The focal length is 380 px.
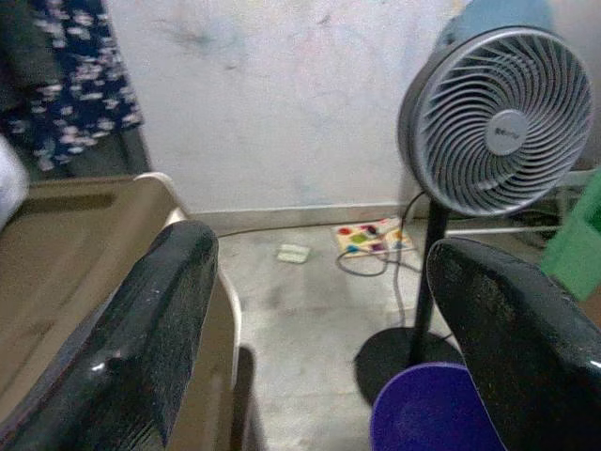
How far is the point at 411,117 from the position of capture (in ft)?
1.744

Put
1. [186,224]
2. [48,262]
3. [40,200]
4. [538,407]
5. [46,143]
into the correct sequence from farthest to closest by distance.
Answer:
[46,143], [40,200], [48,262], [186,224], [538,407]

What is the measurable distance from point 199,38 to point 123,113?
0.371 m

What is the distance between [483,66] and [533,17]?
0.876 meters

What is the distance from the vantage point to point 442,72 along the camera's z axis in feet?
1.631

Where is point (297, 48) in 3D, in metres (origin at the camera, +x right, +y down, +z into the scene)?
(-0.018, -0.579, 1.236)

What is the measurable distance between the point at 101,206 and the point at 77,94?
2.345 feet

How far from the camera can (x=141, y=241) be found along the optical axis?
30.6 cm

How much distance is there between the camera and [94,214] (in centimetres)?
35.0

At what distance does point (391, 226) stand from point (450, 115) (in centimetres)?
101.7

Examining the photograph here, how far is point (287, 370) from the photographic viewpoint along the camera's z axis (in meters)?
1.000

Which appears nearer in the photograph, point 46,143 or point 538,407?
point 538,407

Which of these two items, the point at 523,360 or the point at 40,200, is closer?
the point at 523,360

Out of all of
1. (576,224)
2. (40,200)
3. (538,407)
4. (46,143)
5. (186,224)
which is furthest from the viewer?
(576,224)

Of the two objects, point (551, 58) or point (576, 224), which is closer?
point (551, 58)

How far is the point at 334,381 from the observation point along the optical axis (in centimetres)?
97.3

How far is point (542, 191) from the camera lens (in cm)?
56.5

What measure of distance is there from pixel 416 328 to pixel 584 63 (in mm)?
594

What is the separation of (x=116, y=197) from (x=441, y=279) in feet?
1.088

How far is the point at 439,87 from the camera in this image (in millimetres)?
501

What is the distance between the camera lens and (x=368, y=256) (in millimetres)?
1373

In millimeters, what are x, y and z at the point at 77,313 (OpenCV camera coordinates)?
(-135, 52, 228)

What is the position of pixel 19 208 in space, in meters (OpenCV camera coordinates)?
(-0.264, -0.018, 0.354)
